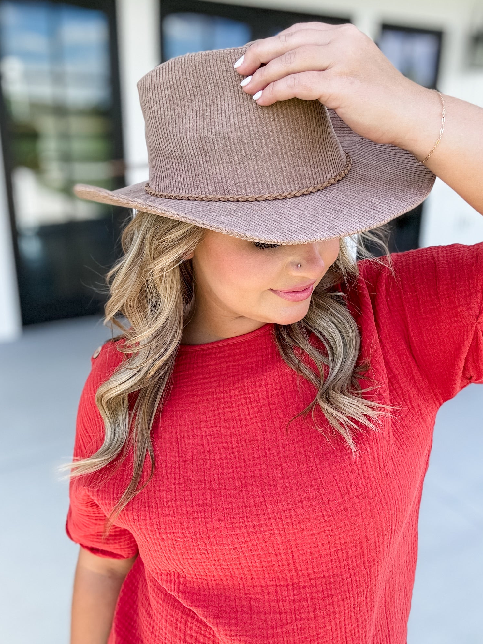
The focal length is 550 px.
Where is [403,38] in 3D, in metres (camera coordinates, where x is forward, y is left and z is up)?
(5.12, -1.52, 2.66)

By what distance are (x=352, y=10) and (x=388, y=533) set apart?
5091mm

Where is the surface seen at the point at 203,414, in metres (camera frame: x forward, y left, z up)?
(0.80, 0.06, -0.14)

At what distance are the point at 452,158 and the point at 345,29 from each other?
0.20 metres

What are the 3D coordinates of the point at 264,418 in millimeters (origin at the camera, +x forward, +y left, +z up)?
(783, -33, -139)

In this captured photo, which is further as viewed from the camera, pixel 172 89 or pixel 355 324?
pixel 355 324

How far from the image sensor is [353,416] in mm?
755

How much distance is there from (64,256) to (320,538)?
404 centimetres

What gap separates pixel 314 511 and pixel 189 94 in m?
0.56

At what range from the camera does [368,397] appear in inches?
31.1

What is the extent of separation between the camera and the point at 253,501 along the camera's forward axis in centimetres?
72

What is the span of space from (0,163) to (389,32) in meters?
3.63

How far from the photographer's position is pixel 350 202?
2.34ft

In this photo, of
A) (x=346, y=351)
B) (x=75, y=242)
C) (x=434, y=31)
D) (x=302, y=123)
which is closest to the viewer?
(x=302, y=123)

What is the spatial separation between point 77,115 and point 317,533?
4.13 metres

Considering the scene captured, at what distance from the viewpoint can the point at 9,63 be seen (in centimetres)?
378

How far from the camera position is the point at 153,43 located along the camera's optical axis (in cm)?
408

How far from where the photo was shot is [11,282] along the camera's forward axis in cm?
404

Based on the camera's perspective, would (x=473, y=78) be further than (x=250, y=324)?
Yes

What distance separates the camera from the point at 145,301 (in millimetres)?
949

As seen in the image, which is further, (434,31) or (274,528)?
(434,31)

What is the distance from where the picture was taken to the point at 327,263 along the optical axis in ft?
2.56

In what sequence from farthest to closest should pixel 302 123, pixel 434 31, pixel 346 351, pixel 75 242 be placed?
pixel 434 31 → pixel 75 242 → pixel 346 351 → pixel 302 123
